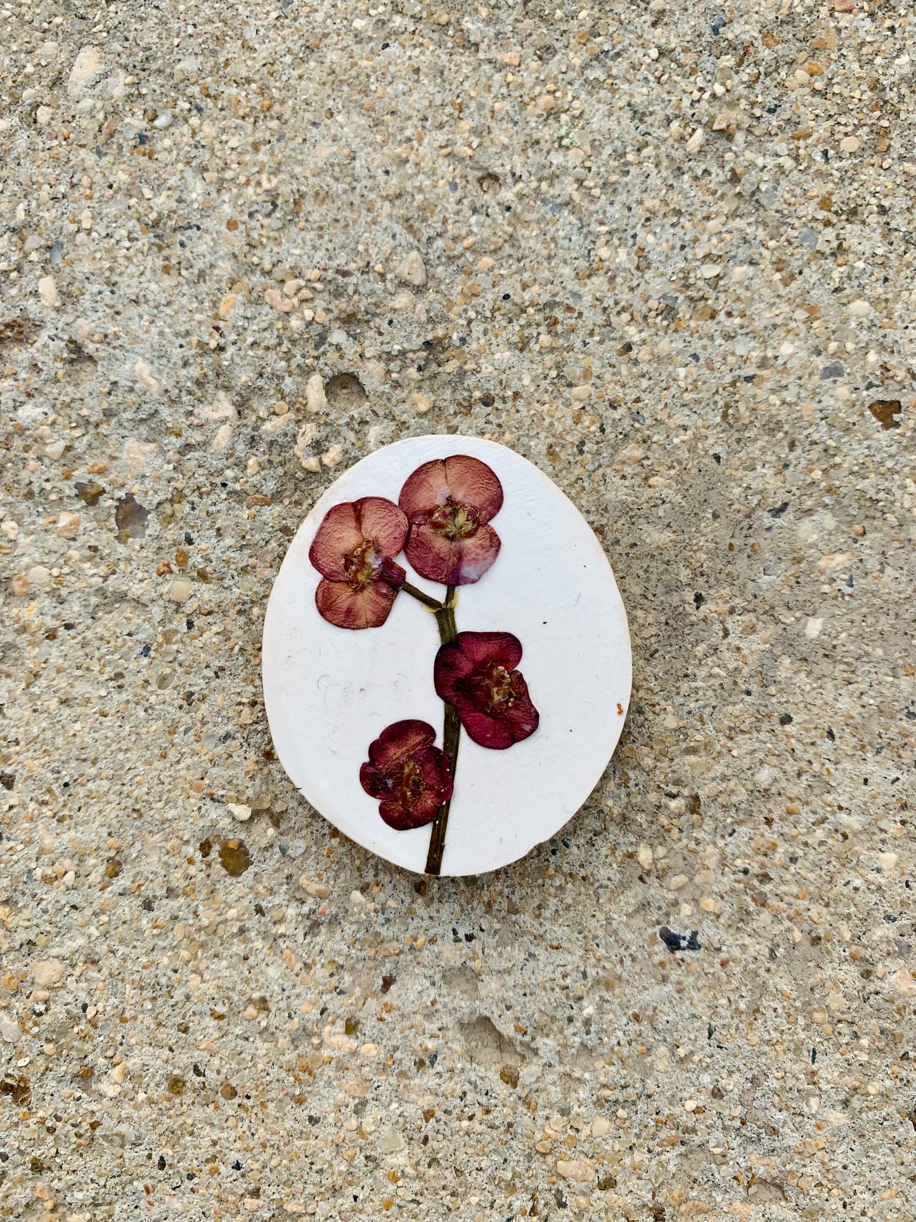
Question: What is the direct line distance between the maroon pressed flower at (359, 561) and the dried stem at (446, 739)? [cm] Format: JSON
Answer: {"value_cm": 2.9}

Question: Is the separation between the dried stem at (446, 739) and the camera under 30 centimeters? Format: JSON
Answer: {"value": true}

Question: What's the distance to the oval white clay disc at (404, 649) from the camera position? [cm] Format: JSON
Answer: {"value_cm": 14.2}

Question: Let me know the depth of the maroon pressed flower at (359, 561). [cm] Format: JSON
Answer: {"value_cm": 14.2}

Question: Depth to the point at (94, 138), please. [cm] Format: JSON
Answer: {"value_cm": 15.5}

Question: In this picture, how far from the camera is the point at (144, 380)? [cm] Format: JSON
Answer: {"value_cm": 15.5}

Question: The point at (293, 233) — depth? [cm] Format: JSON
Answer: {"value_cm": 15.5}

